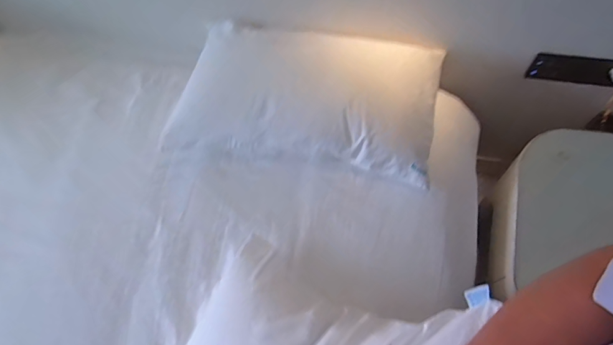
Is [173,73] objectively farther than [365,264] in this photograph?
Yes

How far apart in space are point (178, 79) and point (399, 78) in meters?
0.796

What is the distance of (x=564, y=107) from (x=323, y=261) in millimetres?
924

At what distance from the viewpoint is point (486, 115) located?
1339 mm

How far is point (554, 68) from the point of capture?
1.066 meters

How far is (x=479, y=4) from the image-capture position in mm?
1060

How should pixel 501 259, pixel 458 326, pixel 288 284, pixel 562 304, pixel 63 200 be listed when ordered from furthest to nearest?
pixel 63 200 → pixel 501 259 → pixel 288 284 → pixel 458 326 → pixel 562 304

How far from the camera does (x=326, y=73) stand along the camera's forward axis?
41.78 inches

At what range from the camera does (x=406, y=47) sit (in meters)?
1.025

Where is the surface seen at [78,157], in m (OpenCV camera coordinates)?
(-0.718, -0.046, 1.150)

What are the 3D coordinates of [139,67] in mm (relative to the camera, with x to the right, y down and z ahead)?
(-574, -360, 1257)

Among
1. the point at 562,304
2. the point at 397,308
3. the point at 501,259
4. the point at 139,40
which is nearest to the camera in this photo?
the point at 562,304

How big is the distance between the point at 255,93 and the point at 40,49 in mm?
917

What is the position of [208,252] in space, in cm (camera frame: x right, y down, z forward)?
(-25.5, 20.8, 95.2)

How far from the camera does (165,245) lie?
0.969 meters

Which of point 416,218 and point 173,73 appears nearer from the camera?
point 416,218

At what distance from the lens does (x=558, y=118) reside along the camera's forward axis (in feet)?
3.984

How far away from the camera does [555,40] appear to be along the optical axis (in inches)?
42.48

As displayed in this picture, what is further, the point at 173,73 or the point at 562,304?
the point at 173,73

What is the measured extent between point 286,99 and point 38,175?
2.625 feet

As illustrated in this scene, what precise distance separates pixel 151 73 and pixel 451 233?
1093 mm

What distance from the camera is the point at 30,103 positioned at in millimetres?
1255

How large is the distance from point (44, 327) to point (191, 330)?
0.370 meters
